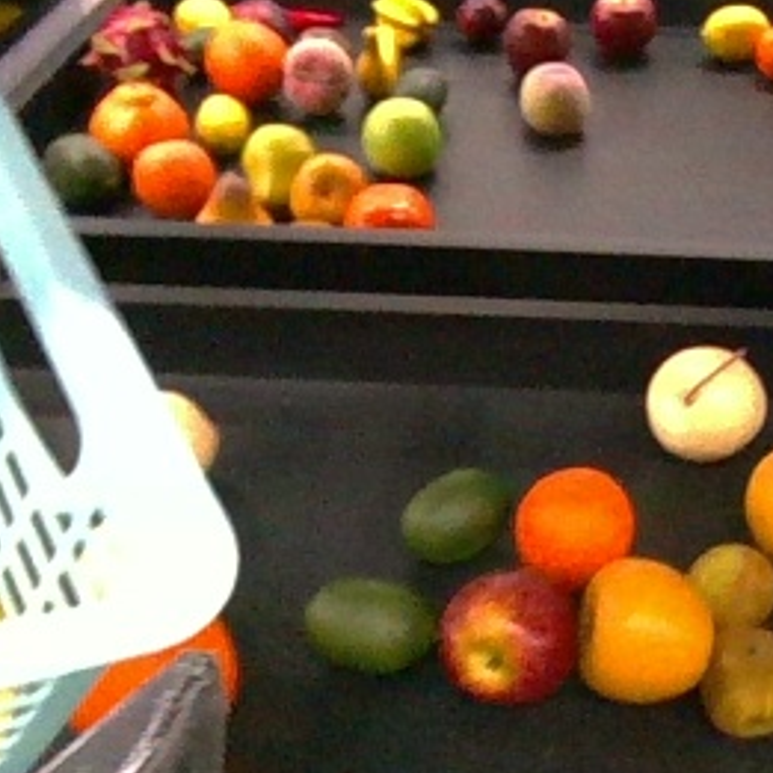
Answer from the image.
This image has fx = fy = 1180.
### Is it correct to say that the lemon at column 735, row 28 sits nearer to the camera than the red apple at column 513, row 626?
no

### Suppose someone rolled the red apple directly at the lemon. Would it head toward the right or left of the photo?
right

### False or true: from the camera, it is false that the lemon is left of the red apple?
true

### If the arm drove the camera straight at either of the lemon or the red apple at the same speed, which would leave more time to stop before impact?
the lemon

